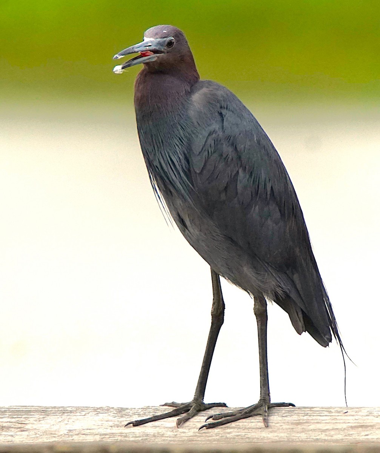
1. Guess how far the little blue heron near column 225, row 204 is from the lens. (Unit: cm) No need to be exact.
105 centimeters
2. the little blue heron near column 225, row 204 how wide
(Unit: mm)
121 millimeters
